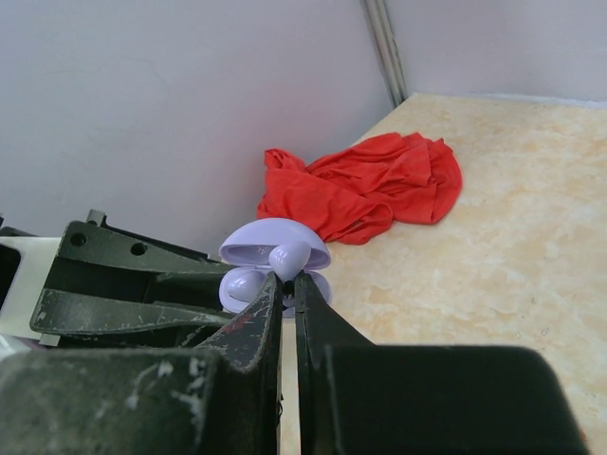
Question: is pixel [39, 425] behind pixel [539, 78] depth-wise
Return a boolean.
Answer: False

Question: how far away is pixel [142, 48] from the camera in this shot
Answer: 56.9 centimeters

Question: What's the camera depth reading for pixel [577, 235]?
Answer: 43.7 centimeters

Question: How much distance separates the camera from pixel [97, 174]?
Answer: 59.1 centimeters

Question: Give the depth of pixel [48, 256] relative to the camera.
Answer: 20.7 centimeters

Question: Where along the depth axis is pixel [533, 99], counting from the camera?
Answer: 65.2 centimeters

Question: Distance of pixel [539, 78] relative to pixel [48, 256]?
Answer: 74.1 centimeters

